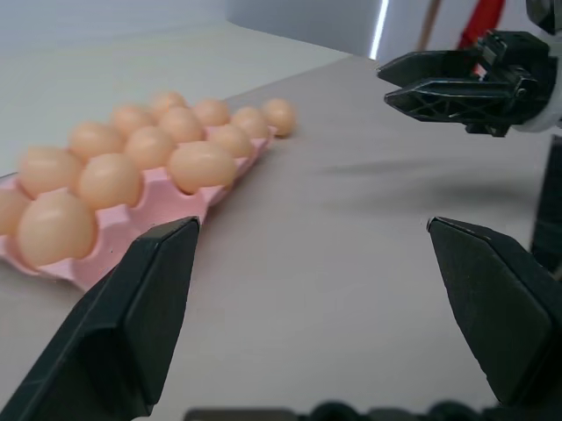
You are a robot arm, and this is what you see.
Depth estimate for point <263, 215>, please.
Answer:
~0.276 m
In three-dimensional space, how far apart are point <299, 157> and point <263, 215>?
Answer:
~0.103 m
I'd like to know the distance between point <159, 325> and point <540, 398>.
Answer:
~0.075 m
